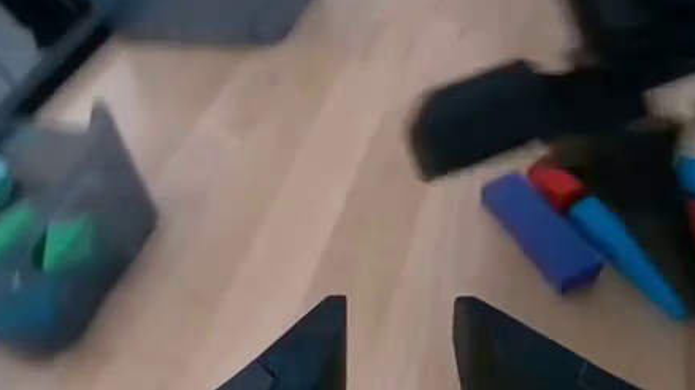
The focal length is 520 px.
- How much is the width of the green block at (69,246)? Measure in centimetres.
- 2.6 centimetres
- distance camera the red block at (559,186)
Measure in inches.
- 11.1 inches
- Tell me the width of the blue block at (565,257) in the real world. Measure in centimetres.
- 2.8 centimetres
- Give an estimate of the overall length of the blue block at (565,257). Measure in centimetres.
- 7.7 centimetres
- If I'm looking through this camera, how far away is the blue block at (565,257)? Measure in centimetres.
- 26.0 centimetres
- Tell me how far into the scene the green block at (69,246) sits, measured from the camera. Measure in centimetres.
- 27.1 centimetres
